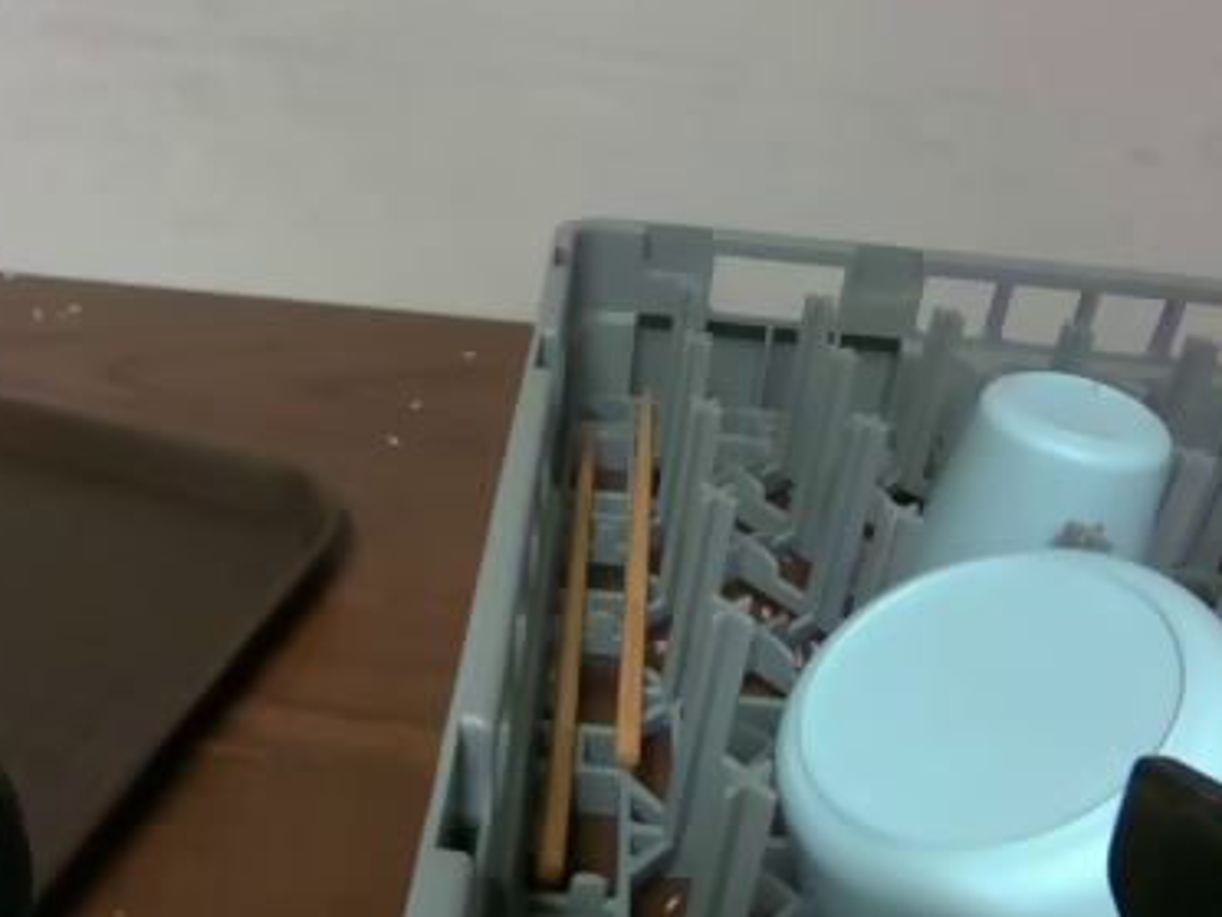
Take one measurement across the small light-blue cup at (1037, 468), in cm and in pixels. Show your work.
Physical size ≈ 6.7 cm
Opposite edges: (936, 473), (1169, 462)
Apparent size = √((1169 − 936)² + (473 − 462)²) = 233 px
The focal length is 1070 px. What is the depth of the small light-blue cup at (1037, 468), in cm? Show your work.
Depth = focal length × physical size ÷ apparent size = 1070 × 6.7 ÷ 233 = 30.8 cm
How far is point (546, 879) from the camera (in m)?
0.270
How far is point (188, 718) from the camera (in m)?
0.330
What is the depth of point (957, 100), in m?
0.551
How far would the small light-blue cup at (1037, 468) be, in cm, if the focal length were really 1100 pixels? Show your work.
Depth = focal length × physical size ÷ apparent size = 1100 × 6.7 ÷ 233 = 31.6 cm
